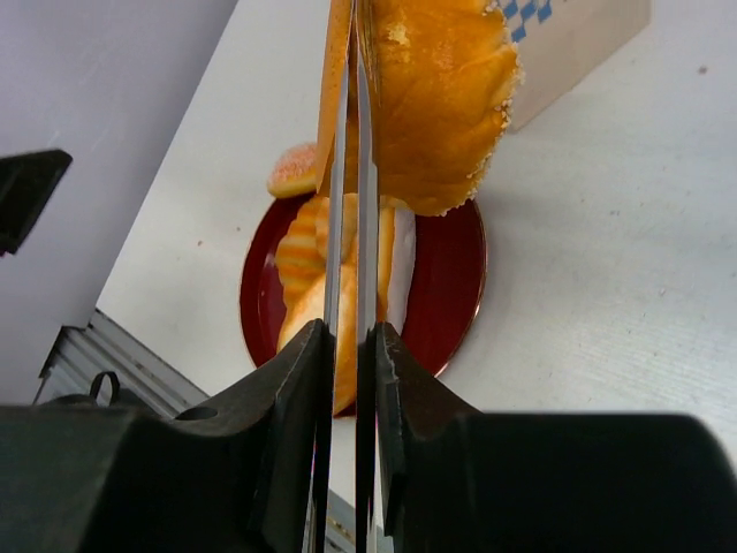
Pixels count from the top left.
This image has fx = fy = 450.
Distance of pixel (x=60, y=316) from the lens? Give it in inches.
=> 29.5 inches.
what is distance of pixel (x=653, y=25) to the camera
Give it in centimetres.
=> 40.8 centimetres.
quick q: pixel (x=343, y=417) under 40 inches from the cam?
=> Yes.
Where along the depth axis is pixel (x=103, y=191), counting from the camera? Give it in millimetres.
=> 741 millimetres.
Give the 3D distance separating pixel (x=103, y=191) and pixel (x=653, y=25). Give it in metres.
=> 0.781 metres.
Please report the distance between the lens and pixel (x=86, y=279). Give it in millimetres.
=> 764 millimetres.
